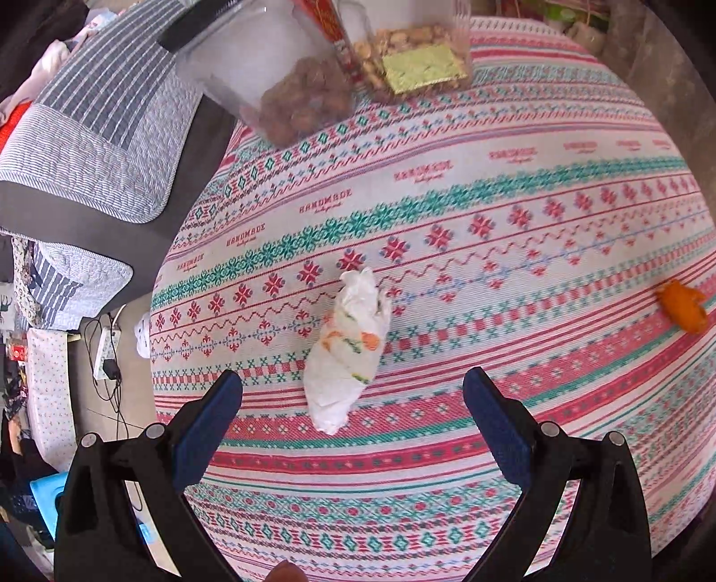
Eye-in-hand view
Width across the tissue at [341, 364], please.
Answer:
Probably around 3.3 centimeters.
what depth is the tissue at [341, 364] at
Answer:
It's about 13.3 centimeters away.
